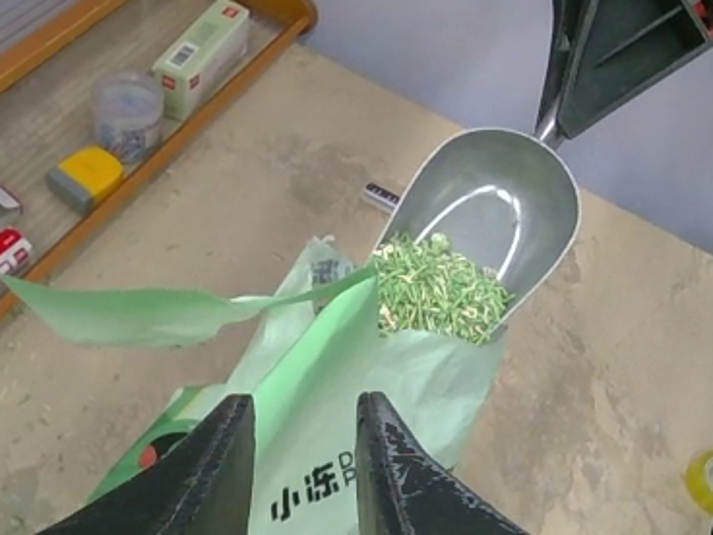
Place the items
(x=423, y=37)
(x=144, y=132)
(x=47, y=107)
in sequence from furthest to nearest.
1. (x=423, y=37)
2. (x=47, y=107)
3. (x=144, y=132)

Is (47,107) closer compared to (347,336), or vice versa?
(347,336)

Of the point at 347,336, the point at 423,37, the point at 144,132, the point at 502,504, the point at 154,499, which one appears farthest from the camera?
the point at 423,37

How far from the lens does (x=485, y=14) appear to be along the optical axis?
705 millimetres

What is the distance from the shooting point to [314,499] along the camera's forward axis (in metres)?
0.294

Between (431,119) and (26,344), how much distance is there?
431 millimetres

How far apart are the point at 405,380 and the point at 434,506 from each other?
0.777ft

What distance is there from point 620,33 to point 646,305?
0.358 metres

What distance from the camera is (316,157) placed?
69.9 cm

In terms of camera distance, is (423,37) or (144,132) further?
(423,37)

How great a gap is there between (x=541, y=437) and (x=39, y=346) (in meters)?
0.381

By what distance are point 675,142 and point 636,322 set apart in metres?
0.179

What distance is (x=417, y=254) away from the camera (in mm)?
363

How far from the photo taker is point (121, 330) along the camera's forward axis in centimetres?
34.2

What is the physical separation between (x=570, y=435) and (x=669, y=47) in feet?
1.044

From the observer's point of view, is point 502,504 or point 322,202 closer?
point 502,504

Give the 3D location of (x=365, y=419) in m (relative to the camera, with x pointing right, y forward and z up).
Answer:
(0.001, 0.127, -0.026)

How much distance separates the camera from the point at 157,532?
0.261ft

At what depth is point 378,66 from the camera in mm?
803

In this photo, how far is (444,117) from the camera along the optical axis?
0.768m

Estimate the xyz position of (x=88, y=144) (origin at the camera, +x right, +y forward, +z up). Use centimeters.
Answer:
(-23.5, 65.7, 10.7)

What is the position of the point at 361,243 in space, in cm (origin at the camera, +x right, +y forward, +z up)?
(0.4, 65.1, 2.1)

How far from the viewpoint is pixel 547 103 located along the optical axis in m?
0.393
